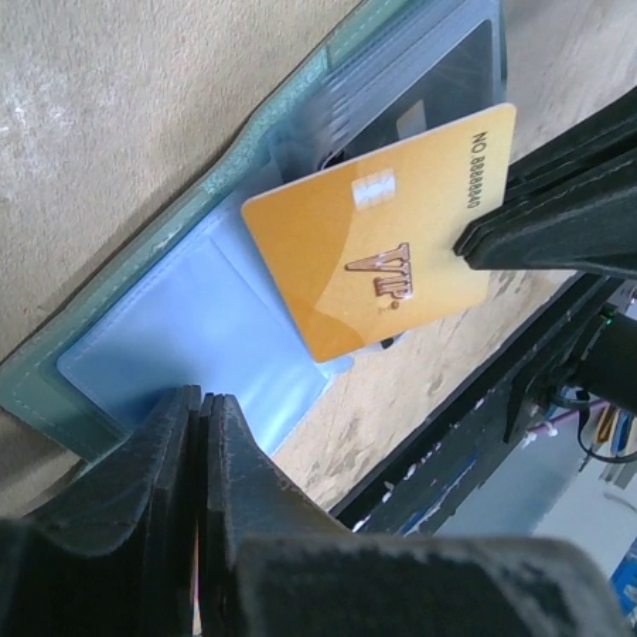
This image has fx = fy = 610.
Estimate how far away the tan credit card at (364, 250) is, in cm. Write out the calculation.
Physical size ≈ 5.4 cm
Edges: (276, 284), (501, 199)
Apparent size = √((501 - 276)² + (284 - 199)²) = 241 px
Distance = focal length · physical size / apparent size = 610 · 5.4 / 241 = 13.7 cm
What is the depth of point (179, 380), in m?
0.147
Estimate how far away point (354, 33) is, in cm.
13.9
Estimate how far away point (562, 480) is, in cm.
83.3
